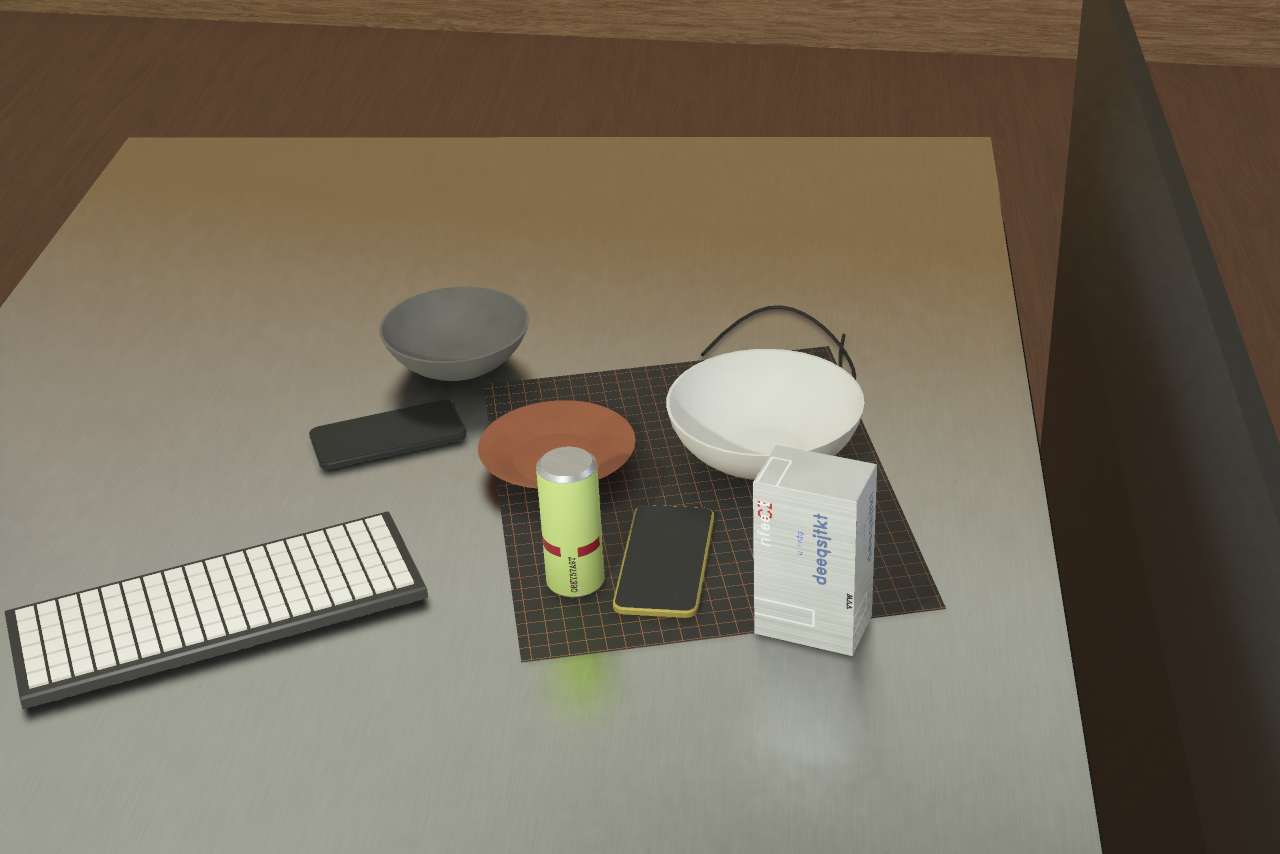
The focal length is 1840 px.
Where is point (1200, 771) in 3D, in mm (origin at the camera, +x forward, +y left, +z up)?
(1539, -468, -288)

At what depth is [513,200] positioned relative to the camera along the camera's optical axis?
91.63 inches

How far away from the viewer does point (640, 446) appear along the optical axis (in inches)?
72.98

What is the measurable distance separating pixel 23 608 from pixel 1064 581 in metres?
1.345

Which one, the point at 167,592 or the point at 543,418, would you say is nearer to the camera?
the point at 167,592

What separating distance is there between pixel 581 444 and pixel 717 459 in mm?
172

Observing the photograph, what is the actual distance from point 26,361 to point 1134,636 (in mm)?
1230

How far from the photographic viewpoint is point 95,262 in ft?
7.335

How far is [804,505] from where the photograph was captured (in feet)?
4.942

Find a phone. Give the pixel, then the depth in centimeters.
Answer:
[664,561], 168.2 centimeters

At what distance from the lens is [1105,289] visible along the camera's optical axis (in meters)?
2.098

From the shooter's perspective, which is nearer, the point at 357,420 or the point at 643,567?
the point at 643,567

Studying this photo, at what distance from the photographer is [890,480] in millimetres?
1789

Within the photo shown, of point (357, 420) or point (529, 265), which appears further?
point (529, 265)

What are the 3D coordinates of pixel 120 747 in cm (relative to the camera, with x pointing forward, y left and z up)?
(152.0, 42.9, -26.4)

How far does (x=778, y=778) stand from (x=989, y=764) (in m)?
0.168

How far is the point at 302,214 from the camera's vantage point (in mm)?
2320

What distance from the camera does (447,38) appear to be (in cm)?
474.4
